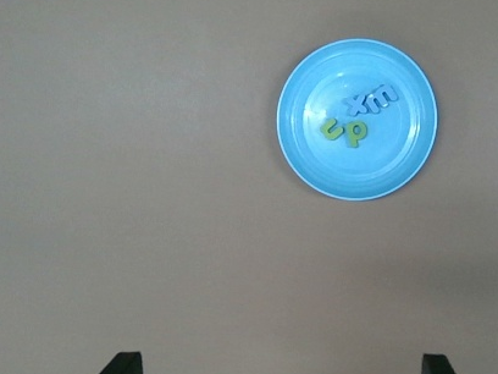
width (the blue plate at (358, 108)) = 20 cm
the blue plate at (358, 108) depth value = 60 cm
